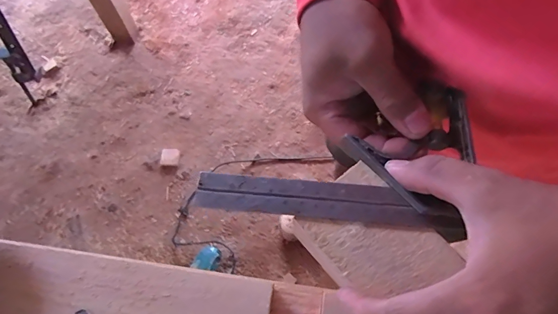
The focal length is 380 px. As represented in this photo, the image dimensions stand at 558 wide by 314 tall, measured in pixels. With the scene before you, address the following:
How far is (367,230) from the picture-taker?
0.232m

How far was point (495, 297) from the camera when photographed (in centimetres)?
16.3

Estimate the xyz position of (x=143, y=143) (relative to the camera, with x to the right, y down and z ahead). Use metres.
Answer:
(-0.495, -0.049, 1.384)

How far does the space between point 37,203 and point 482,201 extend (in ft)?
4.920

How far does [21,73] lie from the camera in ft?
4.441

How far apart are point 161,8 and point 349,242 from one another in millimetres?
1676

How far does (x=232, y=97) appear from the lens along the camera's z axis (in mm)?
1458

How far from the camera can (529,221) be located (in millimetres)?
177

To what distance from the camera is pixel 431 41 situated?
25.5 centimetres

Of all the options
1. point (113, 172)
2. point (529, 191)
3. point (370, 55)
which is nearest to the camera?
point (529, 191)

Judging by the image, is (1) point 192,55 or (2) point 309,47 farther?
(1) point 192,55

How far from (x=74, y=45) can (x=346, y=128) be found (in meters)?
1.631

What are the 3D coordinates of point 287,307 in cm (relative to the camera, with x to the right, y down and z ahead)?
(0.6, 10.7, 26.8)

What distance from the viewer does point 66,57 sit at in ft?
5.073

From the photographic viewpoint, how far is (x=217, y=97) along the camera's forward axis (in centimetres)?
145.9

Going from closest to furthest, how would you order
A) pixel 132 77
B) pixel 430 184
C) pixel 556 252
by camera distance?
pixel 556 252 < pixel 430 184 < pixel 132 77

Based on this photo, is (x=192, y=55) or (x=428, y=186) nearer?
(x=428, y=186)

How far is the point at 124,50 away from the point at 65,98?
0.980ft

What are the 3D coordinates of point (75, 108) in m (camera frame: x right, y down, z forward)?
(-0.774, -0.183, 1.446)

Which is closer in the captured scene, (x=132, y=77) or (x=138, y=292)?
(x=138, y=292)

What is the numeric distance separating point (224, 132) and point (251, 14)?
0.581 meters

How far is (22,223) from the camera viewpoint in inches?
52.61

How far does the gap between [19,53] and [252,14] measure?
2.883 feet
